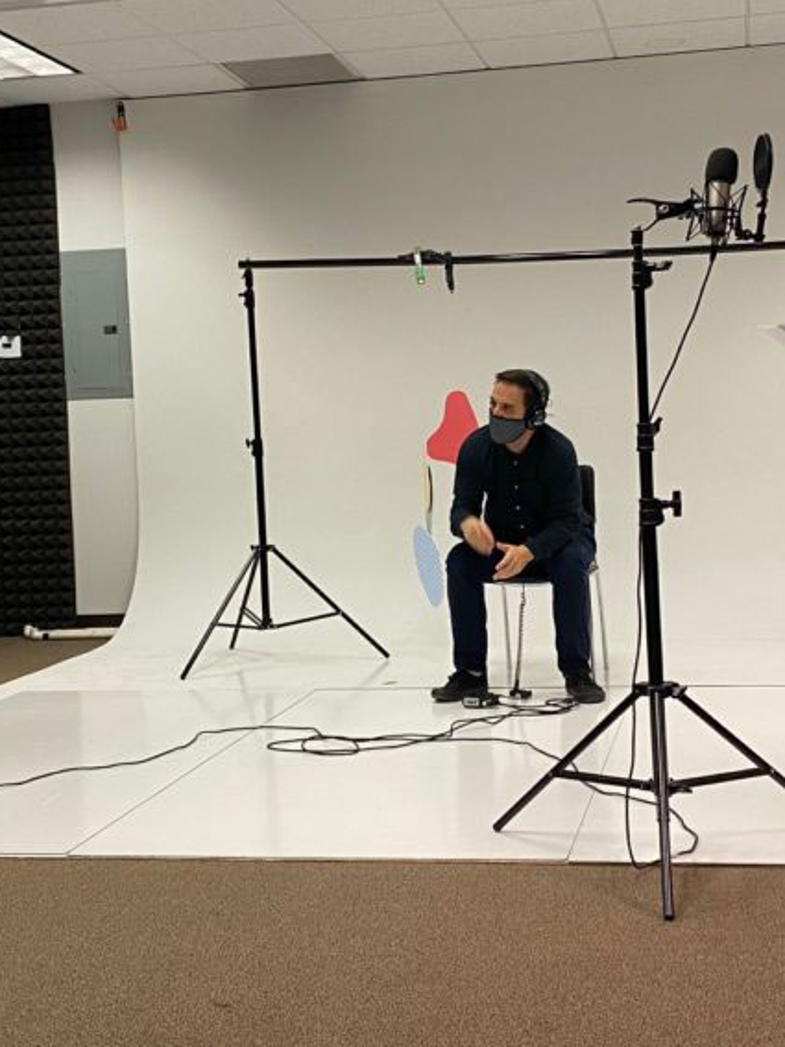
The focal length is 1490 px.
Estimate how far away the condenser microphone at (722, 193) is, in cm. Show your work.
Edge pixels: (722, 147), (718, 240)
Physical span parallel to the image plane ~ 19.9 cm
Apparent span = sqrt((722 - 718)**2 + (240 - 147)**2) = 93 px
Distance from the camera = focal length * physical span / apparent span = 1490 * 19.9 / 93 = 318.8 cm
